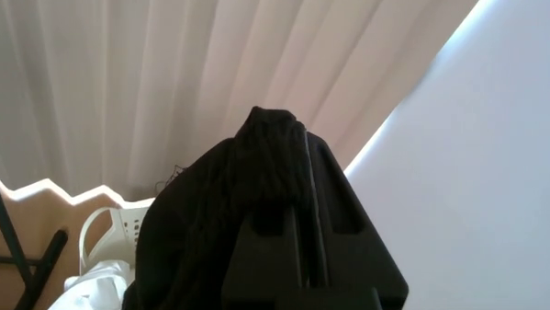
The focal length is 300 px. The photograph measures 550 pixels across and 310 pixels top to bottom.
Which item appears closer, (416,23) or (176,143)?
(416,23)

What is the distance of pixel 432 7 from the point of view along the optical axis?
748mm

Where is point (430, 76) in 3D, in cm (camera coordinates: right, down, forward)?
(44.4, -22.3, 86.2)

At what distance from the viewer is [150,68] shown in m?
0.83

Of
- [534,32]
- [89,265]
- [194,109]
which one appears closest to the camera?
[534,32]

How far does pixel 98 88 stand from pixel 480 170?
105.8 centimetres

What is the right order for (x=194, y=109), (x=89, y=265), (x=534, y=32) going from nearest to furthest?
(x=534, y=32), (x=89, y=265), (x=194, y=109)

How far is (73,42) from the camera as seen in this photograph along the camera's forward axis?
0.79 m

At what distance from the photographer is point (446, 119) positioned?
0.78m

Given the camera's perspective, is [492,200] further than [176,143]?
No

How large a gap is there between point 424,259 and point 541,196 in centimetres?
29.6

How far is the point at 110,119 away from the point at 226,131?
15.36 inches

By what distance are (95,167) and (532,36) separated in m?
1.36

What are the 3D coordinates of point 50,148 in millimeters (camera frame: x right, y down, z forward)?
(-796, -23, 1052)

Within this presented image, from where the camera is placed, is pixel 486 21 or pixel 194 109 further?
pixel 194 109

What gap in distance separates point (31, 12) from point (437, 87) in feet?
3.48

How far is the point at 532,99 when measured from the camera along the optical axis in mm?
597

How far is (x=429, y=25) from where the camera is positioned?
77.7 centimetres

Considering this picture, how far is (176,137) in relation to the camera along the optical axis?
102.4 centimetres

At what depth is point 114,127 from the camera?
3.322 feet

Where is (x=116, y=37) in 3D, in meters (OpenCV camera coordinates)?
(-0.427, -0.315, 0.799)

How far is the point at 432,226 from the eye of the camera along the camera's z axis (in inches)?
29.50

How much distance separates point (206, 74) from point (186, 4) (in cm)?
18.2
